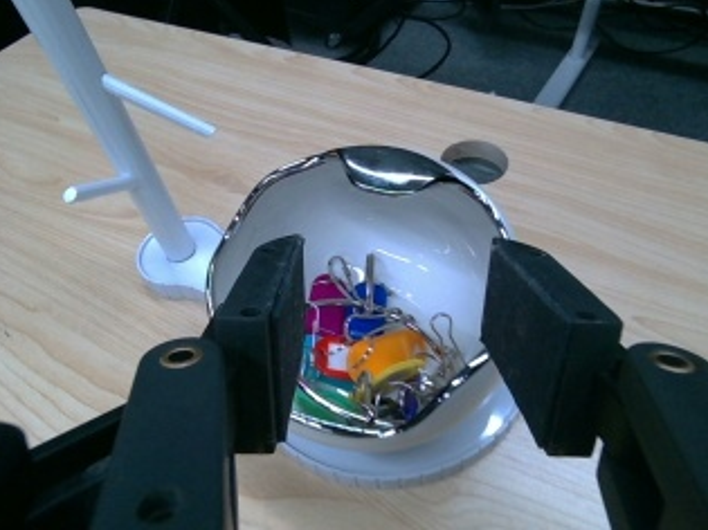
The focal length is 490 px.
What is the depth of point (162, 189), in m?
0.28
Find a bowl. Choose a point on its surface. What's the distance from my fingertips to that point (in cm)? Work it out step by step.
Where the fingertips would meet: pixel (395, 288), depth ~ 11.2 cm
Bowl: pixel (405, 407), depth ~ 18.7 cm
Forward = object depth - fingertip depth = 18.7 - 11.2 = 7.5 cm
Right of the fingertips ~ 1.0 cm
Down from the fingertips ~ 5.0 cm
Distance = sqrt(forward**2 + right**2 + down**2) = sqrt(7.5**2 + 1.0**2 + 5.0**2) = 9.1 cm
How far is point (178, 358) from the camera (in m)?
0.07
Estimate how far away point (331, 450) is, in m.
0.23
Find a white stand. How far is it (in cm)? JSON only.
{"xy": [176, 250], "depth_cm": 30.9}
